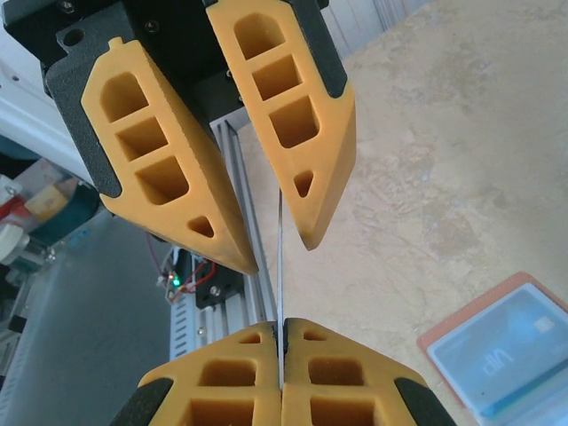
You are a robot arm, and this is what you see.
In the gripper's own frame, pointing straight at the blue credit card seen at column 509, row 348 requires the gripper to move down.
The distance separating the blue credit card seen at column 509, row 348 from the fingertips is 9 in.
